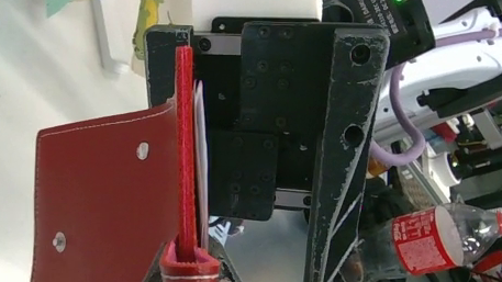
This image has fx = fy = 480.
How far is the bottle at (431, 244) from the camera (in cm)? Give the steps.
Actual size ≈ 10.1 cm
Opposite edges: (425, 210), (437, 270)
Size in the image = √((437 - 425)² + (270 - 210)²) = 61 px
Distance = focal length × actual size / size in the image = 480 × 10.1 / 61 = 79.5 cm
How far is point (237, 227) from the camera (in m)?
0.76
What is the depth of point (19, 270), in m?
0.48
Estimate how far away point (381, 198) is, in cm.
98.6
